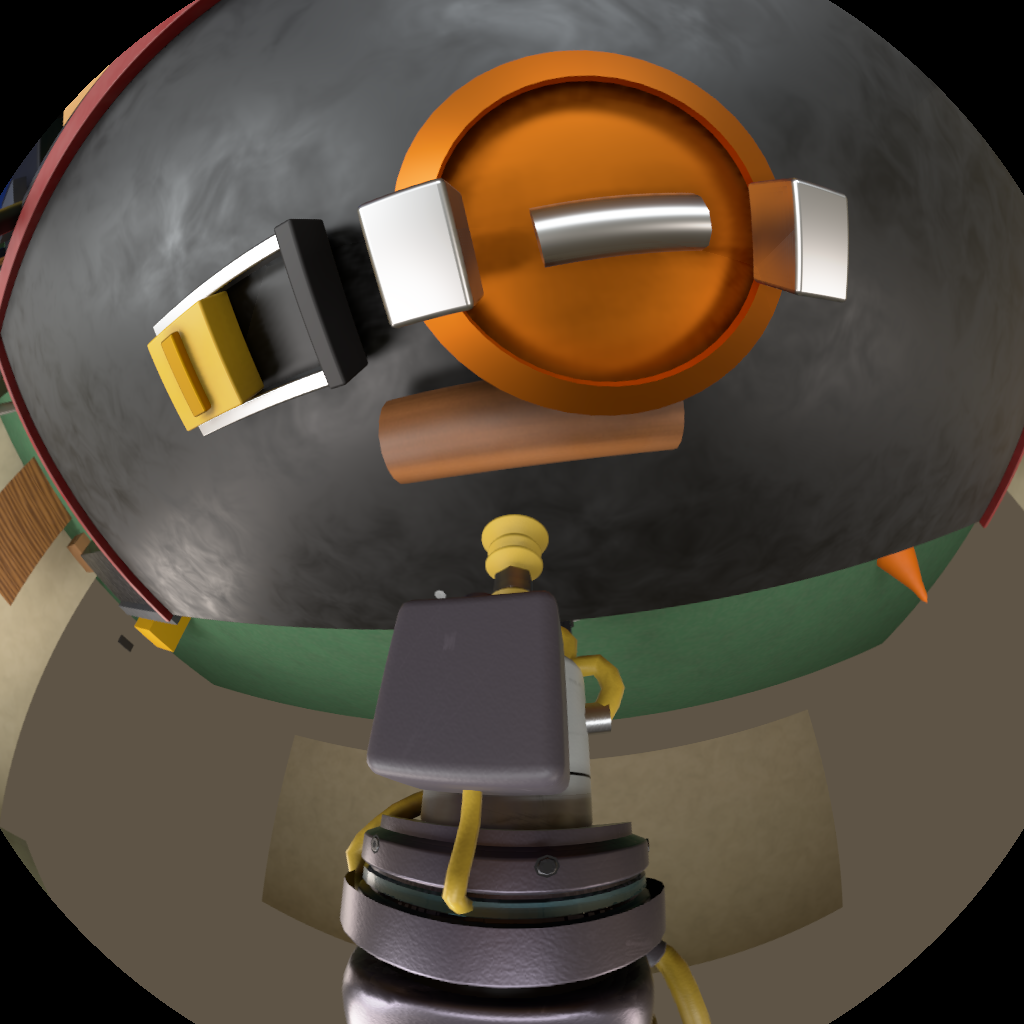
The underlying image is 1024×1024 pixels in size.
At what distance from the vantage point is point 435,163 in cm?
7.6

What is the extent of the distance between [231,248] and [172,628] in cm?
377.7

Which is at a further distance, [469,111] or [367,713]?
[367,713]

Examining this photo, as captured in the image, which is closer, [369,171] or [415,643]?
[415,643]

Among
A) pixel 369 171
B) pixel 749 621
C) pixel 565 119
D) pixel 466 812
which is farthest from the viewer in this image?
pixel 749 621

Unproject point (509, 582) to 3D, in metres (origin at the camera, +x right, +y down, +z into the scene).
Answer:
(-0.001, 0.022, 0.112)

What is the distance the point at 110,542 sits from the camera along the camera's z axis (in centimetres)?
37.8

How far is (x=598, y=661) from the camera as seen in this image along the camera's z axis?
89 mm

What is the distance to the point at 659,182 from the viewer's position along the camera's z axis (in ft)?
0.274

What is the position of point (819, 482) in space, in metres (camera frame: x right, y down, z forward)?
(0.295, -0.028, 0.260)

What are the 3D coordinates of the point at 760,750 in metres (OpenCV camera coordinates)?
(4.099, 3.934, 4.073)

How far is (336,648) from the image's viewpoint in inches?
93.35

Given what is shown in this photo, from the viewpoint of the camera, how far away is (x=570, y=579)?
13.86 inches

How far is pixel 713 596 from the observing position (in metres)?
0.372

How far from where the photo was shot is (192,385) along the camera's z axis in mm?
157

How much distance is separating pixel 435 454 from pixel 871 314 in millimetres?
350

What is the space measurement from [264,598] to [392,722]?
49.8cm

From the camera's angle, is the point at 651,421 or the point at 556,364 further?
the point at 651,421

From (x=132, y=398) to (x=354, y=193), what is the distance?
0.315 metres

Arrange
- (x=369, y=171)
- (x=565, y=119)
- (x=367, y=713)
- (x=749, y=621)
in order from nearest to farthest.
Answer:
(x=565, y=119) < (x=369, y=171) < (x=749, y=621) < (x=367, y=713)

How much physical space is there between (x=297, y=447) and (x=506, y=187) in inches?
9.80

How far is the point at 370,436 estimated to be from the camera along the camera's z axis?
0.253 meters

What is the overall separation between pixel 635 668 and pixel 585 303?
2.722 m
